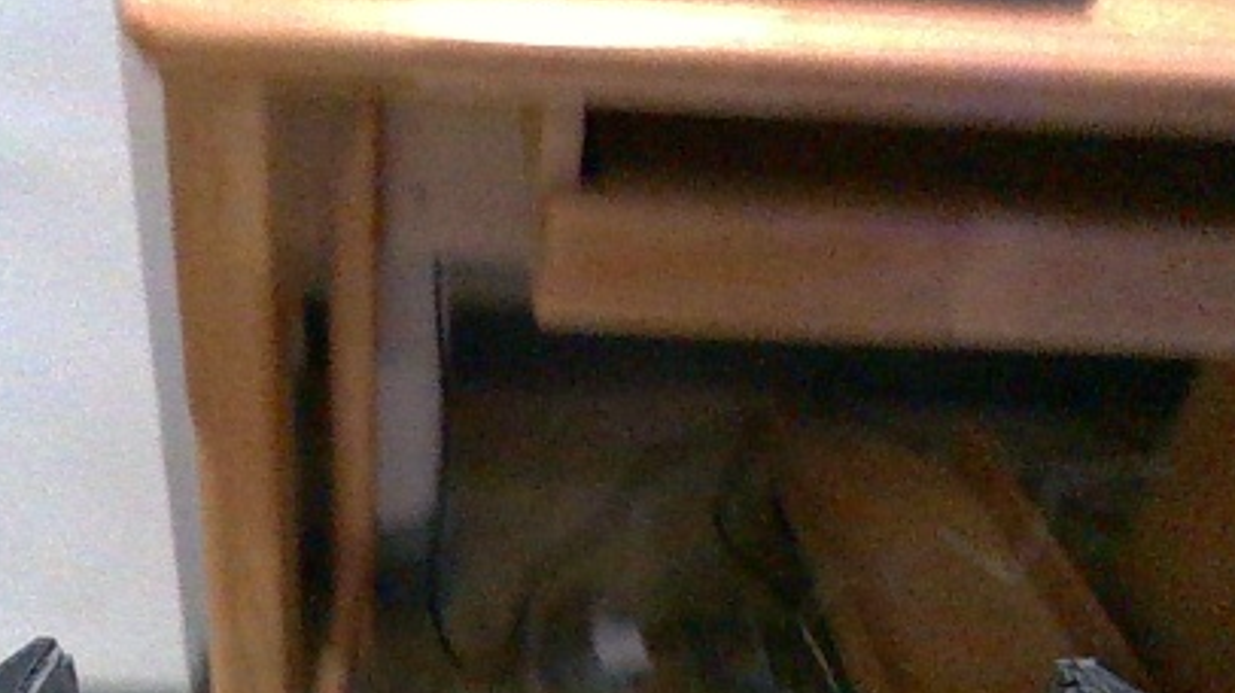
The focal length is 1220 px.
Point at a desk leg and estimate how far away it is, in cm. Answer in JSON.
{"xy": [238, 302], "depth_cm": 46.2}
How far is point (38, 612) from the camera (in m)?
0.947
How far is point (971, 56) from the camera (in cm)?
38.5
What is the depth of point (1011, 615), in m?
1.104
